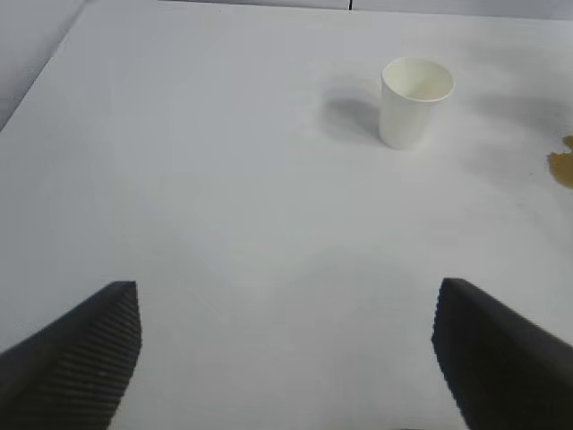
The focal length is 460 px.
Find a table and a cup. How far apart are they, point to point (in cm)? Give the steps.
Table: at (179, 179), depth: about 47.4 cm
Cup: at (415, 101), depth: about 44.9 cm
Gap across the image: about 24.7 cm
Depth gap = 47.4 - 44.9 = 2.5 cm
Total distance = sqrt(gap across the image^2 + depth gap^2) = sqrt(24.7^2 + 2.5^2) = 24.8 cm
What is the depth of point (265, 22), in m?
0.656
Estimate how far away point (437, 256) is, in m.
0.425
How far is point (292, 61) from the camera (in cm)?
60.3
